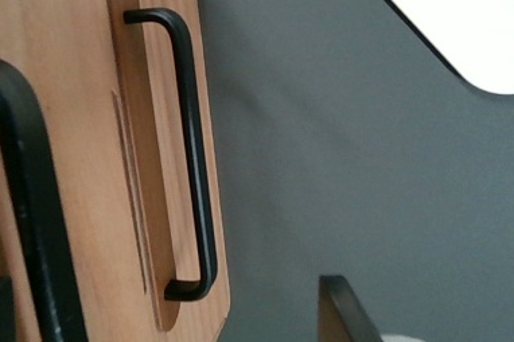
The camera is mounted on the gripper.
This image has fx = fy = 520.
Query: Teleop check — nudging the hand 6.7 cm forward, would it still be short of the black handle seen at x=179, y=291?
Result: yes
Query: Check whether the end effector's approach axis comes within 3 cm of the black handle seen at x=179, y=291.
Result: no
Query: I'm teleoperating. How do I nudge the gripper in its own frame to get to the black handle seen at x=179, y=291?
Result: 0.1 cm right; 7.1 cm down; 13.6 cm forward
